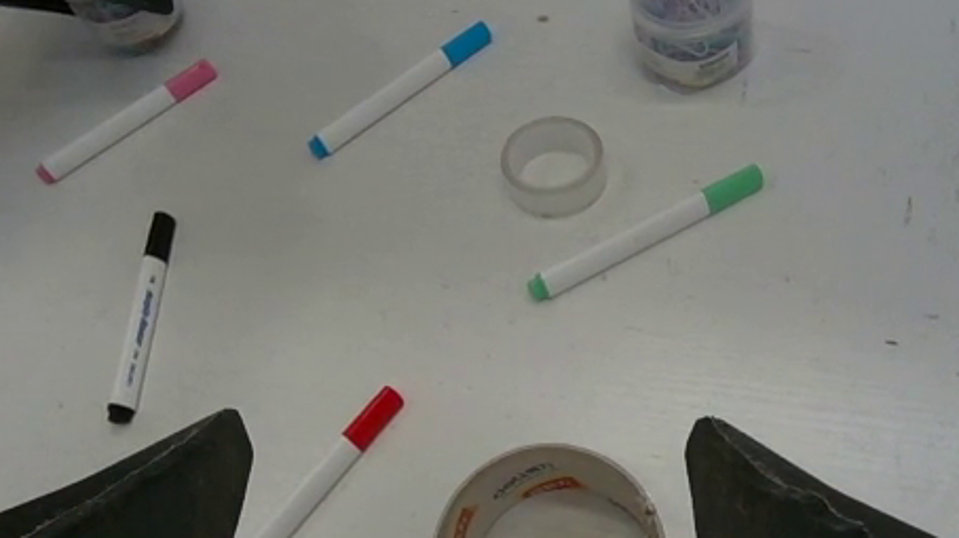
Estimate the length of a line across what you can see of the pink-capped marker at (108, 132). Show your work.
Physical size ~ 12.2 cm
Edge pixels: (41, 176), (211, 67)
Size in the image = sqrt((211 - 41)**2 + (176 - 67)**2) = 202 px
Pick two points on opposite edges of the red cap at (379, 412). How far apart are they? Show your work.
Physical size ~ 3.0 cm
Edge pixels: (352, 443), (398, 393)
Size in the image = sqrt((398 - 352)**2 + (443 - 393)**2) = 68 px
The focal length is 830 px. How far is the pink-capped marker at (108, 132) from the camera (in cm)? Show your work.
Distance = focal length * physical size / size in the image = 830 * 12.2 / 202 = 50.1 cm
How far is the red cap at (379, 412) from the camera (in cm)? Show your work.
Distance = focal length * physical size / size in the image = 830 * 3.0 / 68 = 36.6 cm
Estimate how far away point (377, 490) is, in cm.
36.6
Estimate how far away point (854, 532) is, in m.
0.091
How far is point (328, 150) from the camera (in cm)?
45.9
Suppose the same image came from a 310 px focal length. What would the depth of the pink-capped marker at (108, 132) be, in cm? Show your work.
Distance = focal length * physical size / size in the image = 310 * 12.2 / 202 = 18.7 cm
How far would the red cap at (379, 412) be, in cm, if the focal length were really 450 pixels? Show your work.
Distance = focal length * physical size / size in the image = 450 * 3.0 / 68 = 19.9 cm
